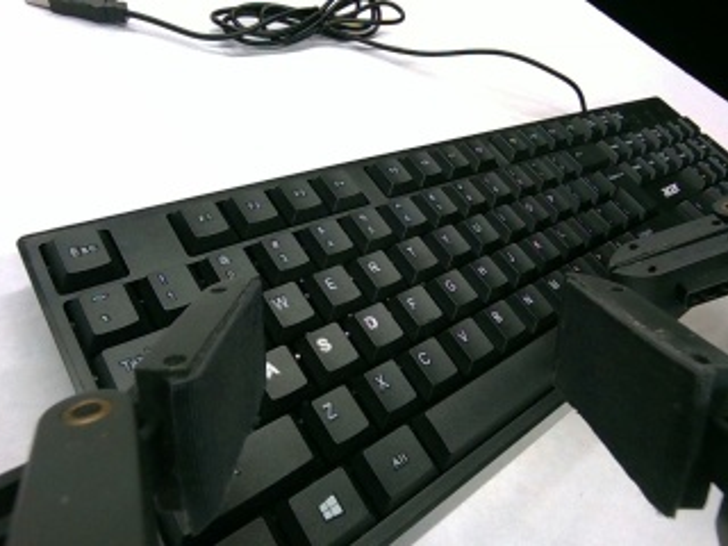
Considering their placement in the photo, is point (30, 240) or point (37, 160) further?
point (37, 160)

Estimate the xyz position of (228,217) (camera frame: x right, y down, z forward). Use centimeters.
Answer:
(-4.8, -2.0, 17.7)

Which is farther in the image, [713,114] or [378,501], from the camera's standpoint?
[713,114]

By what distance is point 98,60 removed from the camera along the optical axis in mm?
238

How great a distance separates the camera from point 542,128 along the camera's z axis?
0.283 m

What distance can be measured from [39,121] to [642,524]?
0.906 ft

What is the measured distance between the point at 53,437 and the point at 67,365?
7.9 cm

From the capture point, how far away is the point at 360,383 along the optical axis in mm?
151

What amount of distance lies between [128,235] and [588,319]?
0.138 meters

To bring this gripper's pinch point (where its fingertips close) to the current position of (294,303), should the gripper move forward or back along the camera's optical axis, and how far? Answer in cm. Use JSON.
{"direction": "forward", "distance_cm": 4.5}

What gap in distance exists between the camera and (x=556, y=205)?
238 mm

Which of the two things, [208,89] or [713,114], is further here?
[713,114]

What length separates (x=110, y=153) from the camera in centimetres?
20.3

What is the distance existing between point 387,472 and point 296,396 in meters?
0.033

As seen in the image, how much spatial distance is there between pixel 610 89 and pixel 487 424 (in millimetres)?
362

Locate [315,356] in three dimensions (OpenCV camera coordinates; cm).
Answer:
(-1.5, 2.5, 15.0)

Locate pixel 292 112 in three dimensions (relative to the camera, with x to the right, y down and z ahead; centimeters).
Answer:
(-3.7, -8.4, 25.8)

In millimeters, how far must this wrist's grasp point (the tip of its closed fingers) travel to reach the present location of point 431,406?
58

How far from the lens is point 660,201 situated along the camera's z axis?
283 mm

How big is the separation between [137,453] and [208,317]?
0.028 m

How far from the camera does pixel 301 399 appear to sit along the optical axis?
0.144 m

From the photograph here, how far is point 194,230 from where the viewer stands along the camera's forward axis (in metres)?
0.163

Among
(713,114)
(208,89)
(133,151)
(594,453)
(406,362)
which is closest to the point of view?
(406,362)

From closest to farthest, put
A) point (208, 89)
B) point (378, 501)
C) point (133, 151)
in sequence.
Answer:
point (378, 501)
point (133, 151)
point (208, 89)

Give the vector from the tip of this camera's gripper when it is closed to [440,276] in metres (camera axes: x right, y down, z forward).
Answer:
(0.017, -0.006, 0.072)

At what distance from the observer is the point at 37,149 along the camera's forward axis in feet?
0.634

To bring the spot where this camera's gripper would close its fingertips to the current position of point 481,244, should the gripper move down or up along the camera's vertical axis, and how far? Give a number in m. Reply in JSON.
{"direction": "up", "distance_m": 0.019}
